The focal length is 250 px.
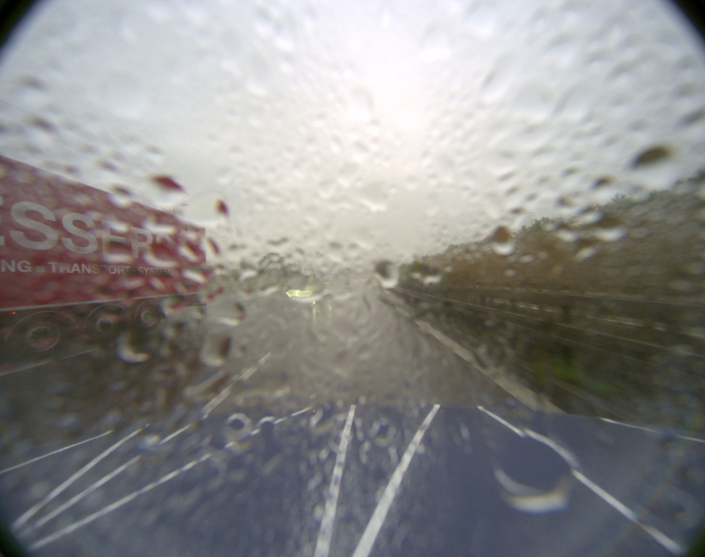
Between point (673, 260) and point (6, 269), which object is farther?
point (6, 269)

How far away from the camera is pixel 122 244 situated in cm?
696

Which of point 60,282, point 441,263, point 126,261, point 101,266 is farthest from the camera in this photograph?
point 441,263

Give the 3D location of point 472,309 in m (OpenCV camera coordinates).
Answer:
(4.59, 1.09, 9.57)

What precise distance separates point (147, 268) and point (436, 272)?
1081 cm

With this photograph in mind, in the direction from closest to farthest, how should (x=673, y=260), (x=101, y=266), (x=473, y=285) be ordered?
(x=673, y=260) → (x=101, y=266) → (x=473, y=285)

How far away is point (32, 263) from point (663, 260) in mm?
10700

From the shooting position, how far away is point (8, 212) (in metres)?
4.68

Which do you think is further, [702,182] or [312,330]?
[702,182]

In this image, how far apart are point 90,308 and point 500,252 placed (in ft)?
34.6

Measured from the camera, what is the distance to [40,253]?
16.8 feet

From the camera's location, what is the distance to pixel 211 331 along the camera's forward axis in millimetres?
8308

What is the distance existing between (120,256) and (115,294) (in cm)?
106

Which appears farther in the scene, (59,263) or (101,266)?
(101,266)

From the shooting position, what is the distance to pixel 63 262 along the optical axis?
218 inches

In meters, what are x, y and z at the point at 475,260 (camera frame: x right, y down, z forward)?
(4.76, -0.83, 9.70)

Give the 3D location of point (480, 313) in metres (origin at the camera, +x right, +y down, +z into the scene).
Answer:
(4.84, 1.22, 9.43)

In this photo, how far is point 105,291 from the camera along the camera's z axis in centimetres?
638

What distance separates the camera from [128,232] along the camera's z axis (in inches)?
280

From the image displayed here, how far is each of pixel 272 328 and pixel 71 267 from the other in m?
5.08

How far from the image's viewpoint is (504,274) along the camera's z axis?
612 cm

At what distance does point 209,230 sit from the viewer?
10900 mm

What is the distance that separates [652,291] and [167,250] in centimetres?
1197
